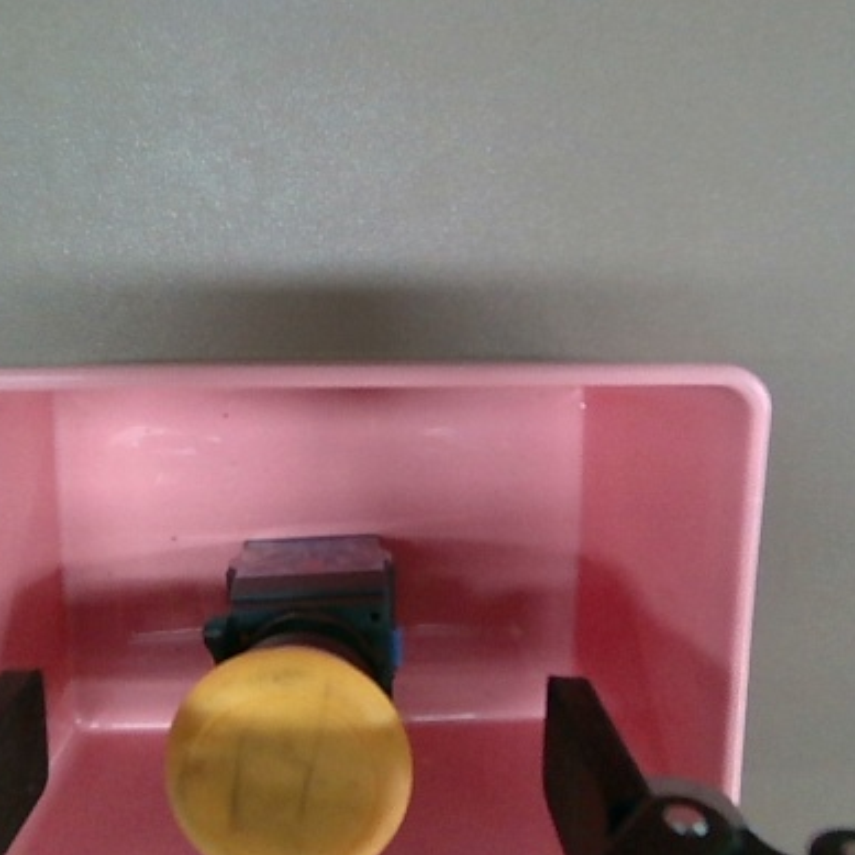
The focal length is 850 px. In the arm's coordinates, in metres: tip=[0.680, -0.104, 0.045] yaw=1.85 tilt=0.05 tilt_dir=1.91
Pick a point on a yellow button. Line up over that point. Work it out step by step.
Yellow button: pixel (289, 746)
Where the gripper would land: (303, 697)
Offset right in the image ~ -0.001 m
Offset up in the image ~ 0.010 m (measured parallel to the ground, though from here the point appears below the landing spot)
Image right, in the arm's axes = (cos(yaw), sin(yaw)) = (cos(1.85), sin(1.85)) = (-0.276, 0.961)
Image up, in the arm's axes = (-sin(yaw), cos(yaw)) = (-0.961, -0.276)
Move = offset right * image right + offset up * image up = -0.001 * (-0.276, 0.961) + 0.010 * (-0.961, -0.276) = (-0.009, -0.004) m
Target = tip + move = (0.680, -0.104) + (-0.009, -0.004) = (0.671, -0.108) m
Length of the move = sqrt((-0.009)**2 + (-0.004)**2) = 0.010 m
Lined up before moving (within 0.02 m)? 0.010 < 0.02, so yes
